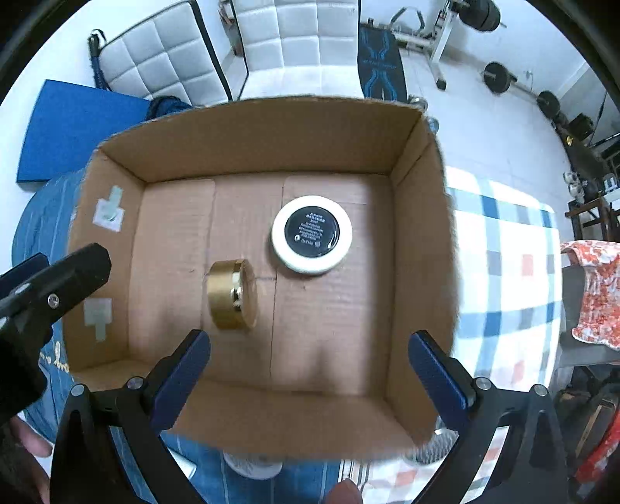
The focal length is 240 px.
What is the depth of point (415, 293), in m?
0.175
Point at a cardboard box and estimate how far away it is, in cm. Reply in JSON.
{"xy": [321, 380], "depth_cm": 21.6}
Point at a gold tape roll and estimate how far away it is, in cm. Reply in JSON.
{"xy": [231, 280], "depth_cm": 17.7}
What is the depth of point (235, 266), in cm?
18.1
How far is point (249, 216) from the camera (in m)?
0.241
